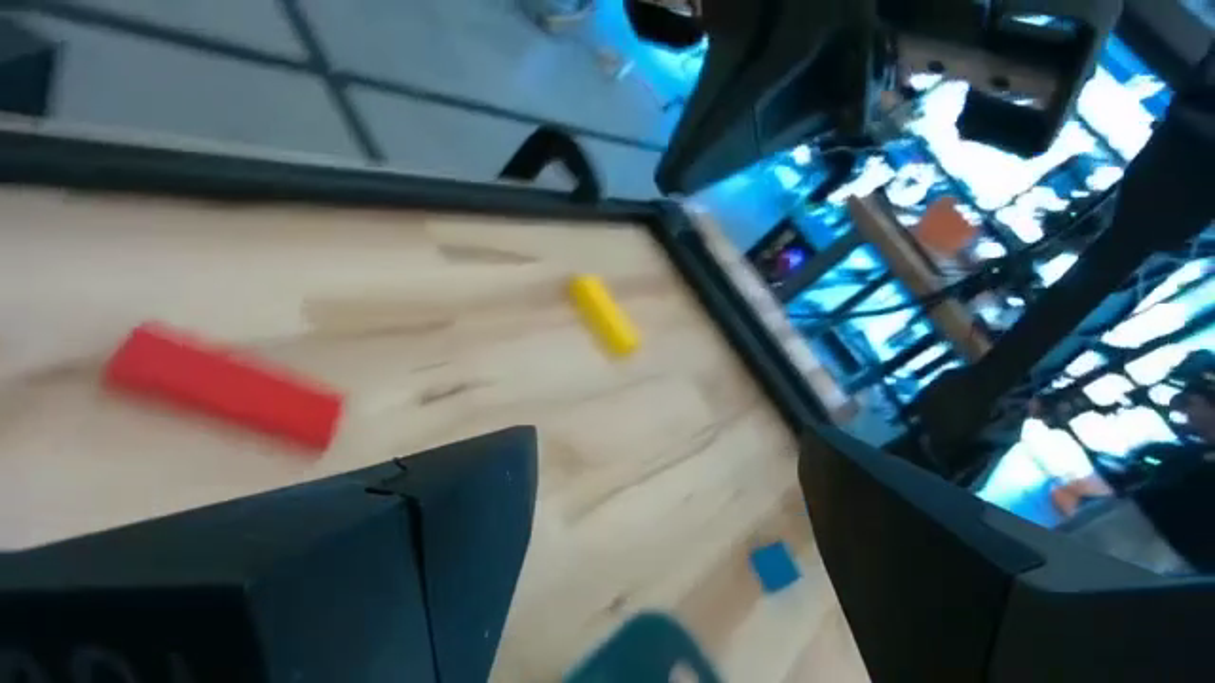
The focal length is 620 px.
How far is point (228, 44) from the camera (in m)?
1.75
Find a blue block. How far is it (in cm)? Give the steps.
Pixel: (773, 566)
Endpoints: (764, 547), (784, 588)
Span in pixels = √((784 - 764)² + (588 - 547)²) = 46 px
Actual span ≈ 3.2 cm
Distance = focal length × actual span / span in pixels = 620 × 3.2 / 46 = 43.1 cm
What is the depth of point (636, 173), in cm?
312.6
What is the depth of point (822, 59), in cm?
20.2
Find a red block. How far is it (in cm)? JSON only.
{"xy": [166, 367], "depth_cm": 25.9}
